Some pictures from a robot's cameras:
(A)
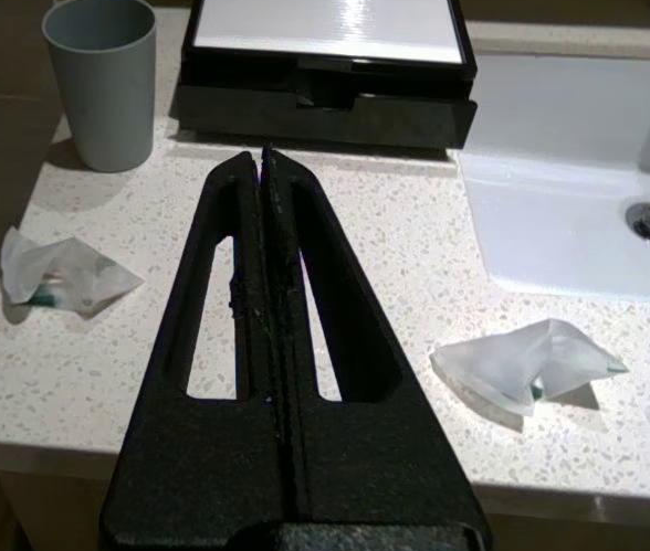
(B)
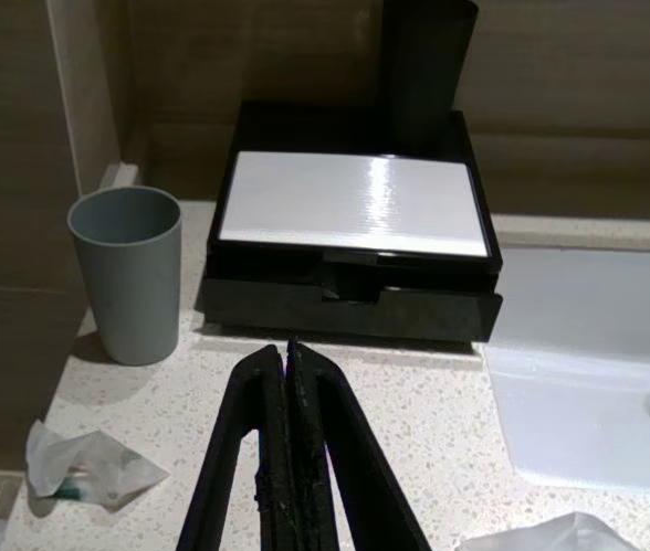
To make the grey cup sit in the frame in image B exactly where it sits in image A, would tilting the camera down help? yes
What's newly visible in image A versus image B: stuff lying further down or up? down
